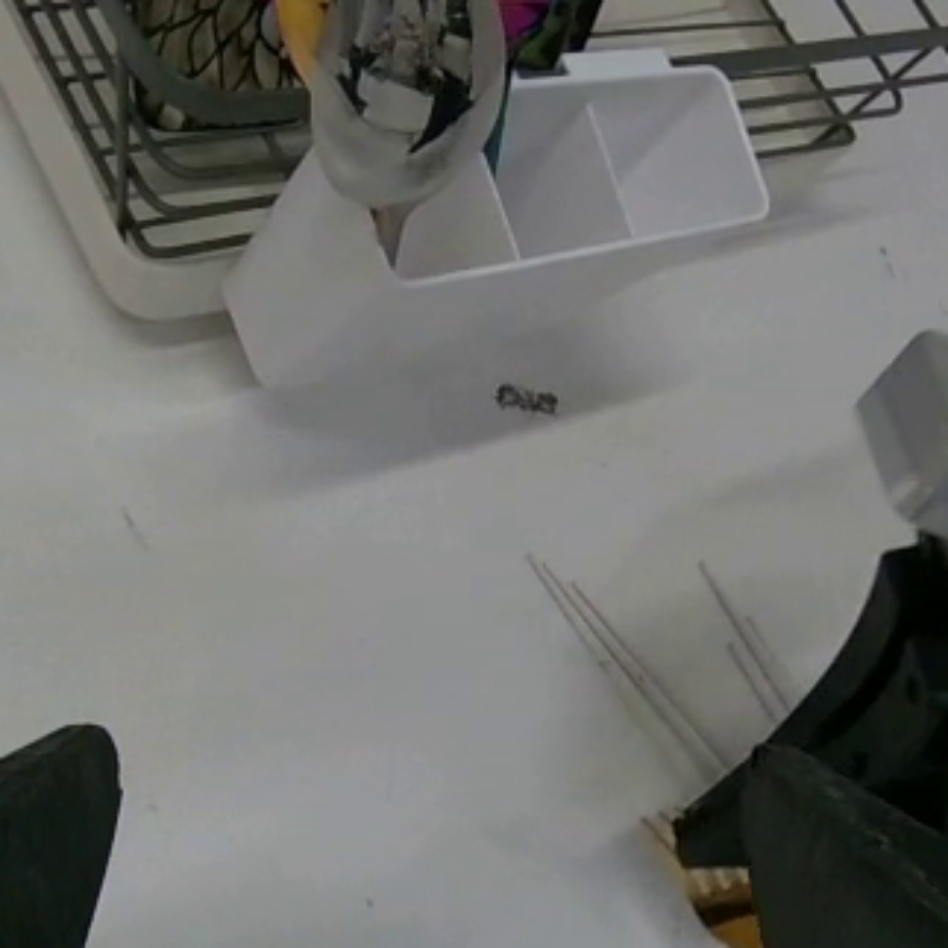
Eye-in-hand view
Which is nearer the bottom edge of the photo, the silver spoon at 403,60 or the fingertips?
The fingertips.

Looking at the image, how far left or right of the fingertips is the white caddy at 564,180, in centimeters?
Right by 3.3 centimeters.

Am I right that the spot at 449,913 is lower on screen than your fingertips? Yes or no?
Yes.

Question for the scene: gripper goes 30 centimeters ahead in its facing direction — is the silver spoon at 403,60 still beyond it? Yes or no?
No.

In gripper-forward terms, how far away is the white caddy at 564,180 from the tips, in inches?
9.9 inches.

